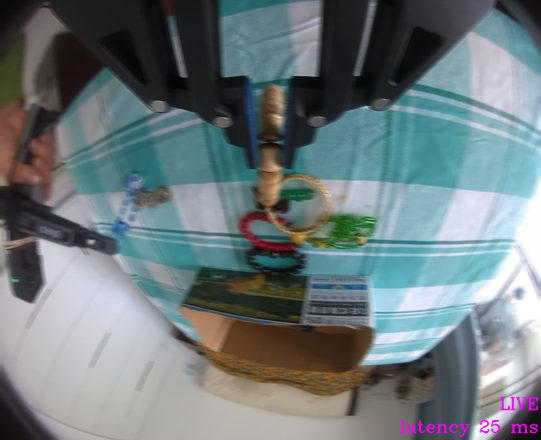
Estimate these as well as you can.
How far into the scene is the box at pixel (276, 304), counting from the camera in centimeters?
Approximately 25.5 centimetres.
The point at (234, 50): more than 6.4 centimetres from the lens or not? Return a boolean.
true
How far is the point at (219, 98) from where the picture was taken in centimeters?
7.0 centimetres or so.
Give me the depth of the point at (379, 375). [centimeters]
Somewhere near 157.5 centimetres.
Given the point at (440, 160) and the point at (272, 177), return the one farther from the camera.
The farther one is the point at (440, 160).
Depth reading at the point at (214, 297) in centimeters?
Looks like 27.9 centimetres.
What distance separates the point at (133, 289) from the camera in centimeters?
About 179.8 centimetres.
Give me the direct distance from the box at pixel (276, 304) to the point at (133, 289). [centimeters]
The distance is about 226.8 centimetres.
